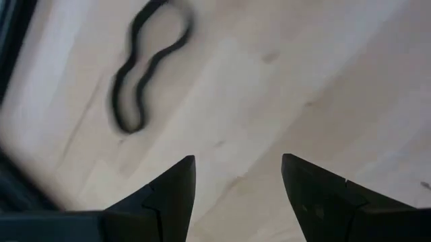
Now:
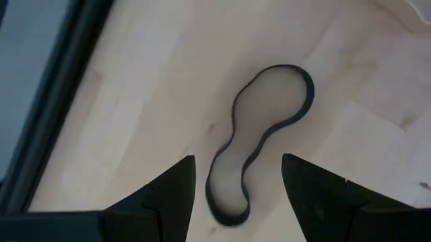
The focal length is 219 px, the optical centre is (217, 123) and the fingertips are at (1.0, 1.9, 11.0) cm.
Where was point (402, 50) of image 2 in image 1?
out of view
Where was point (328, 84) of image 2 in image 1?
[212, 19]
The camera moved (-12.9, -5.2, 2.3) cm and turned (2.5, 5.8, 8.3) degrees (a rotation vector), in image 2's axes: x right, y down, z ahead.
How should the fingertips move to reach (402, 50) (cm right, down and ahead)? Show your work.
In image 1: out of view, so can't triangulate
Estimated depth ≈ 15.9 cm
Right of the camera ≈ 13.6 cm
Down from the camera ≈ -5.4 cm
Offset = (right, down, depth) − fingertips = (13.6, -5.4, 15.9) − (1.0, 1.9, 11.0) = (12.6, -7.3, 4.9) cm
Between the fingers? no
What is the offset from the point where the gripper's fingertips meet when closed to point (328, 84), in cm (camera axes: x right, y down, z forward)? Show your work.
In image 1: (212, 19)
Lens distortion: small
Without the rotation = (212, 19) rotated by (-2.5, -5.8, -8.3) degrees = (176, 33)
Shift in x = 176 − 328 = -152 px
Pixels from centre = 176 − 217 = -41 px
Depth = (focal length × move right − pixels from centre × move ahead) ÷ shift = (219 × (-12.9) − (-41) × 2.3) ÷ (-152) = (-2825.1 − (-94.3)) ÷ (-152) = -2730.8 ÷ (-152) = 18.0 cm
Right of the camera = (x − centre x) × depth ÷ focal length = (328 − 217) × 18.0 ÷ 219 = 9.1 cm
Down from the camera = (y − centre y) × depth ÷ focal length = (84 − 123) × 18.0 ÷ 219 = -3.2 cm
Offset = (right, down, depth) − fingertips = (9.1, -3.2, 18.0) − (1.0, 1.9, 11.0) = (8.1, -5.1, 7.0) cm
Between the fingers? no
